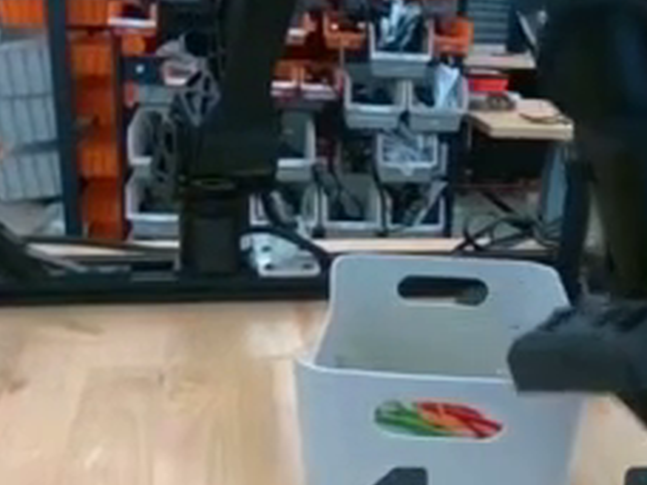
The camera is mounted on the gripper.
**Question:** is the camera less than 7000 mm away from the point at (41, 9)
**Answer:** Yes.

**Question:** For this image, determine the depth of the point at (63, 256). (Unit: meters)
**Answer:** About 0.807 m.

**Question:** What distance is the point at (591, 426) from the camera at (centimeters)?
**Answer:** It's about 52.5 cm away.

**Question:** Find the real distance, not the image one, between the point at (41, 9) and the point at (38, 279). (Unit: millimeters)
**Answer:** My estimate is 2162 mm.

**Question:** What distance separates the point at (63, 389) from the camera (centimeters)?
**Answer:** Its depth is about 57.8 cm.

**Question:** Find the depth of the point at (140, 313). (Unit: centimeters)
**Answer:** Maybe 71.3 cm.

